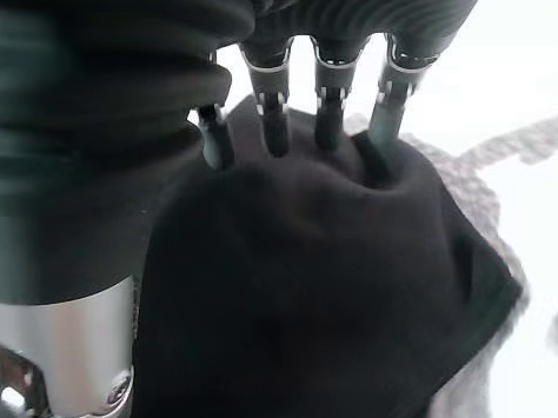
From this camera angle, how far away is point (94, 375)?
75 millimetres

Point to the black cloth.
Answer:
(310, 292)

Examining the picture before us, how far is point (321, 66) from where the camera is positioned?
125 mm

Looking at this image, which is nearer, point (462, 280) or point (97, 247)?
point (97, 247)

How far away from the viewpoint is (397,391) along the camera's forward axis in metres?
0.17

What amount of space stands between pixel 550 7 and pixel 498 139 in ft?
0.47

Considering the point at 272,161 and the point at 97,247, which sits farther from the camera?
the point at 272,161

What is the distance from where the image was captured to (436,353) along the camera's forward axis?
175 millimetres

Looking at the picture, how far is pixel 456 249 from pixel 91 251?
0.604ft

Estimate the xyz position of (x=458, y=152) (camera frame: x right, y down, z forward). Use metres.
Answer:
(0.125, -0.039, 0.256)

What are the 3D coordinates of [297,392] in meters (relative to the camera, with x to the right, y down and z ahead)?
(0.008, 0.080, 0.161)

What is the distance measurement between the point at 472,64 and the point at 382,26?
25.3 centimetres

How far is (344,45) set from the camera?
0.359ft

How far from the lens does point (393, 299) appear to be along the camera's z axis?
0.18 m

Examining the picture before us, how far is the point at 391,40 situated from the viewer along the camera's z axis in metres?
0.11

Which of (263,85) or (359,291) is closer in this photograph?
(263,85)

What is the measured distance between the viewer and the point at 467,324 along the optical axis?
18.0 cm

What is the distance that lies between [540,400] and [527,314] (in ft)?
0.13
